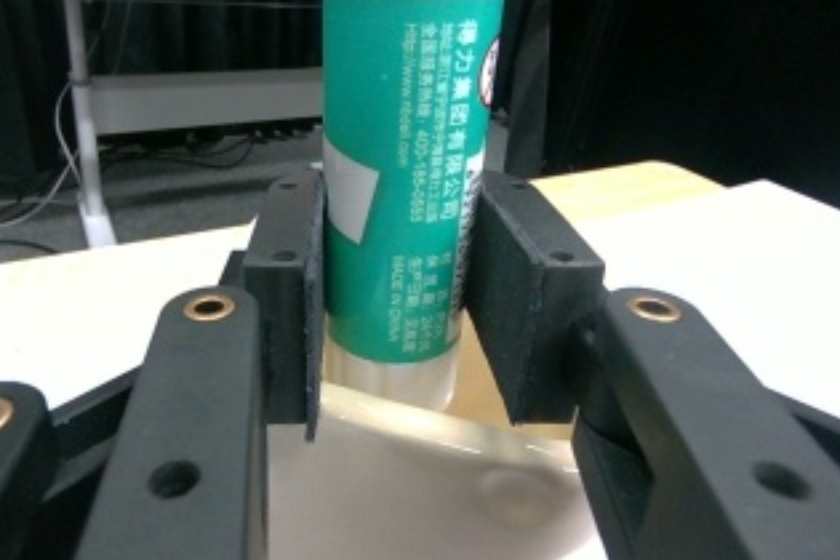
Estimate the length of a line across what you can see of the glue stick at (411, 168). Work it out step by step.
Actual size ~ 2.6 cm
Edge pixels: (324, 168), (481, 168)
Apparent size = 481 - 324 = 157 px
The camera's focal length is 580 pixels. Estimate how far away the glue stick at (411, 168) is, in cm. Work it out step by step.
Distance = focal length * actual size / apparent size = 580 * 2.6 / 157 = 9.6 cm
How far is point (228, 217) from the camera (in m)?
1.708
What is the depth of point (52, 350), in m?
0.258
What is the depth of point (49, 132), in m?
1.527
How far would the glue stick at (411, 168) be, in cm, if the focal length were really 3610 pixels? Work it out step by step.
Distance = focal length * actual size / apparent size = 3610 * 2.6 / 157 = 59.8 cm
